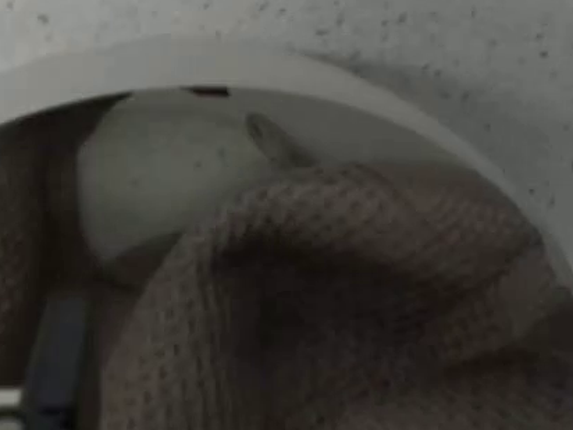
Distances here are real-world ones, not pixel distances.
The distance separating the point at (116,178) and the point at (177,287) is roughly 3 inches.
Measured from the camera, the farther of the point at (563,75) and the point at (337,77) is the point at (563,75).
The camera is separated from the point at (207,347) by 9 inches.
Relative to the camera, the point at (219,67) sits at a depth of 8 inches.
